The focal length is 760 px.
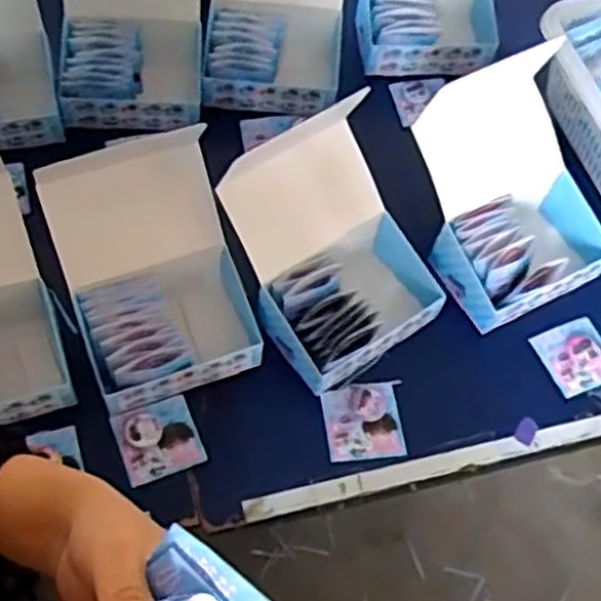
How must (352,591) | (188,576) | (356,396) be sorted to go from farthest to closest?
(352,591)
(356,396)
(188,576)

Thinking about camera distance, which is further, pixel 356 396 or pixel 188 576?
pixel 356 396

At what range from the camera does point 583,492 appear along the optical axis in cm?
145.2

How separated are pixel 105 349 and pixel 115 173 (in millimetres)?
149

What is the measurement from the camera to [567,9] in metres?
0.858

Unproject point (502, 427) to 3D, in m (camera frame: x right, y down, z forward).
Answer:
(0.185, 0.117, 0.715)

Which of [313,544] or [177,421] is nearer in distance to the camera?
[177,421]

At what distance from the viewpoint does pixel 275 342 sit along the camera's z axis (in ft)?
2.310

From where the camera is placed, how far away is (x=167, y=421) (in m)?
0.672

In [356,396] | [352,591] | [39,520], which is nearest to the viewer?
[39,520]

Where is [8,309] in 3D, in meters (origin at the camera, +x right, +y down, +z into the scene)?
(-0.263, 0.008, 0.672)

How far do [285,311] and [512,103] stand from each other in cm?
28.1

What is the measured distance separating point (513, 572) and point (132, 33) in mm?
1100

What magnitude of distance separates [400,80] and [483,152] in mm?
209

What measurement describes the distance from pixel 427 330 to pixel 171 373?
0.263 meters

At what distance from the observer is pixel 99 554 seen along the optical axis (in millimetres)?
288

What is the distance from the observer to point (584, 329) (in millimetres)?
762

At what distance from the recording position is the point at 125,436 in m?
0.664

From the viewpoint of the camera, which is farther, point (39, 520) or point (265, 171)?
point (265, 171)

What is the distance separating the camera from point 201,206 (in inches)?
26.50

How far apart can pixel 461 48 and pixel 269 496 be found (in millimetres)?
550

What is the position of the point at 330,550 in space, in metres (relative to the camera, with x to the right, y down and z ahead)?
(0.053, 0.452, 1.380)

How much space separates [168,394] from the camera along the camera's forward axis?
675 millimetres
